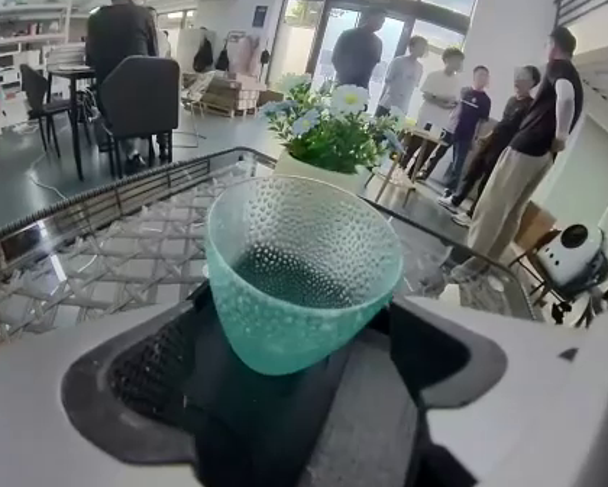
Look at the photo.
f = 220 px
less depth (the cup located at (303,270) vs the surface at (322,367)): cup located at (303,270)
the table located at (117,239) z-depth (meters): 0.195
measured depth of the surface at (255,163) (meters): 0.397
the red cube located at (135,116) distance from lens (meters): Not in frame.
